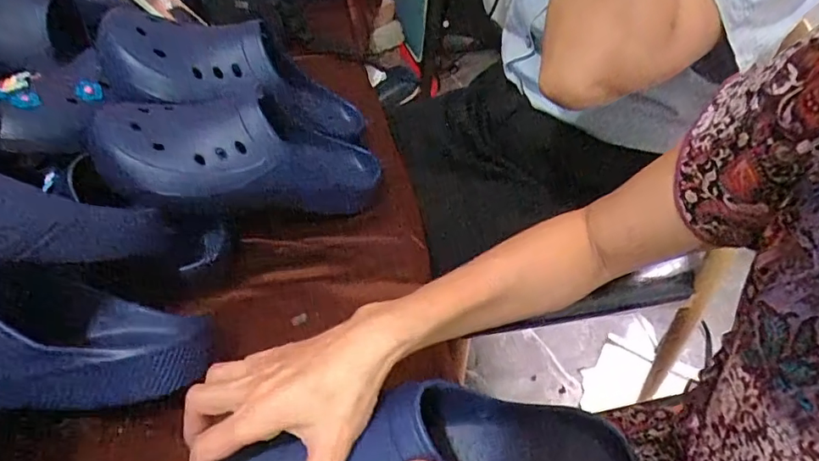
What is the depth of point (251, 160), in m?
0.492
